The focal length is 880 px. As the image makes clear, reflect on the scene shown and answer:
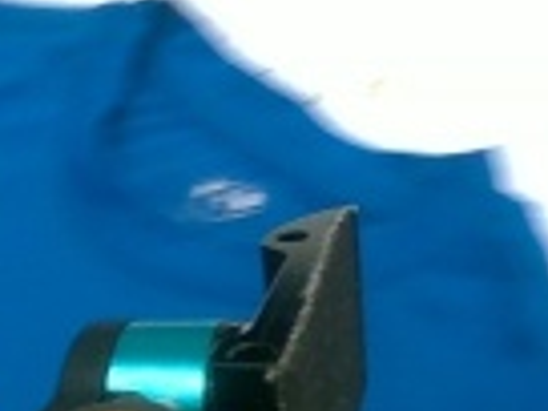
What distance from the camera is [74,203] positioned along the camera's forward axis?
0.785 feet

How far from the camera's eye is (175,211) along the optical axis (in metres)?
0.23

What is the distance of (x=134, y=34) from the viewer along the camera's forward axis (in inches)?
10.79

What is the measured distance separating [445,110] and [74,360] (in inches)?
6.68

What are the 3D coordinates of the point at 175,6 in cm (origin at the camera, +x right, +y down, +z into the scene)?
(-2.7, -5.8, 27.6)

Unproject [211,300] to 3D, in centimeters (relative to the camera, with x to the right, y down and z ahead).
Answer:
(-1.3, 2.2, 20.5)

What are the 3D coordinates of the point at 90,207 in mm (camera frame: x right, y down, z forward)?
(-44, 1, 236)

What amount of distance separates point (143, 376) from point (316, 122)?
160 millimetres

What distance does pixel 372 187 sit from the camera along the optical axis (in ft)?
0.71

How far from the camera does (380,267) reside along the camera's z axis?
19.5 cm

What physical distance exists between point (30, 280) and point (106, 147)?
43 mm

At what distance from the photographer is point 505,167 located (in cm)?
21.9

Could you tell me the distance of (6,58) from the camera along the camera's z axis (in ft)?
0.97

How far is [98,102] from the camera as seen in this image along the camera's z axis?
0.26 metres

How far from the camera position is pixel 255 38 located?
28.0cm
